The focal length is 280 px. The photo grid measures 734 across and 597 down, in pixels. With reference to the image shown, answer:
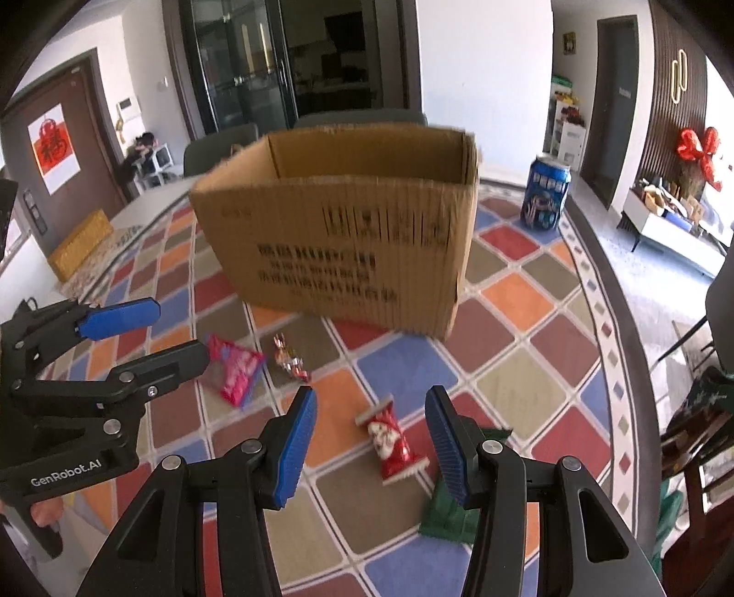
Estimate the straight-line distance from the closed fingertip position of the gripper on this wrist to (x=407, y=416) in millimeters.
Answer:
96

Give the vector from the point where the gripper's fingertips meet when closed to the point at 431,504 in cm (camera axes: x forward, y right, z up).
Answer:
(2.9, 4.0, -9.1)

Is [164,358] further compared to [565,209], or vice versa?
[565,209]

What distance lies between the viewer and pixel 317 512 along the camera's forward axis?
0.543 ft

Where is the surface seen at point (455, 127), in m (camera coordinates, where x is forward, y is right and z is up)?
(1.062, 0.392, 0.877)

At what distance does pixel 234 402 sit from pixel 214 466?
168 mm

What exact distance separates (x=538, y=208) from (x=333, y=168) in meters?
0.282

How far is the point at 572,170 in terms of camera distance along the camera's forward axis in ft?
7.804

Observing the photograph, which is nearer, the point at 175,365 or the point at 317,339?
the point at 175,365

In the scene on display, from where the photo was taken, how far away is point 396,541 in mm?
148

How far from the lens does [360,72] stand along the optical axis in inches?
93.65

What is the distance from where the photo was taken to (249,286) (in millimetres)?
270

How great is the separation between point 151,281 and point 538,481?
0.529 metres

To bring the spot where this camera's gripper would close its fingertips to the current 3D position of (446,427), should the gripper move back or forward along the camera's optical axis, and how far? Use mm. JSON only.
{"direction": "back", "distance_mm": 40}

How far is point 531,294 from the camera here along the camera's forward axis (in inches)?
11.00

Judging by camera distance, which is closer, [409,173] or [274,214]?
[274,214]

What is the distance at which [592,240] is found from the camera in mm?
337

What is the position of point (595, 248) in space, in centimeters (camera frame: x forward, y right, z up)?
(32.3, 34.3, 10.3)

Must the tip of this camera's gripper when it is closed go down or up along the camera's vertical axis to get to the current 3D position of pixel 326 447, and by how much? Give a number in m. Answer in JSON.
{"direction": "down", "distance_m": 0.064}

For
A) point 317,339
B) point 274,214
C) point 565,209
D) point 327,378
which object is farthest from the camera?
point 565,209

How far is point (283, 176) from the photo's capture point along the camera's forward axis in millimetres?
313

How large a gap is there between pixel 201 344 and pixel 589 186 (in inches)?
137.38

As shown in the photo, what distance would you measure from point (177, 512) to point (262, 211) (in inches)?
7.51

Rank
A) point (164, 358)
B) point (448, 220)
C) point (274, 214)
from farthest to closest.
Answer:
point (274, 214) > point (448, 220) > point (164, 358)

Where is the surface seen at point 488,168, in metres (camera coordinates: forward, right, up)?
(0.524, 0.260, 0.326)

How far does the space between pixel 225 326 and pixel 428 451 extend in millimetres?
244

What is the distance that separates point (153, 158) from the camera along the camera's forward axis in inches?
53.18
